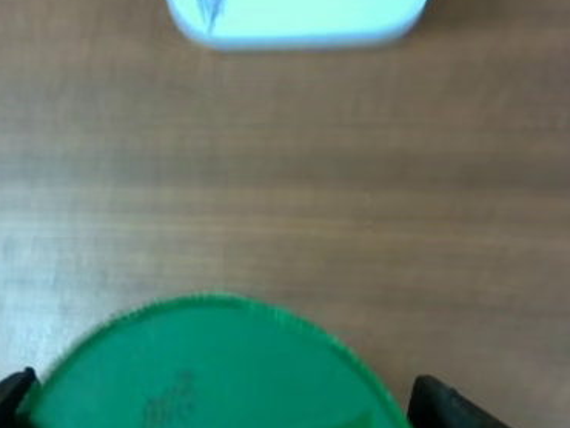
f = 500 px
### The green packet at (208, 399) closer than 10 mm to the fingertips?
No

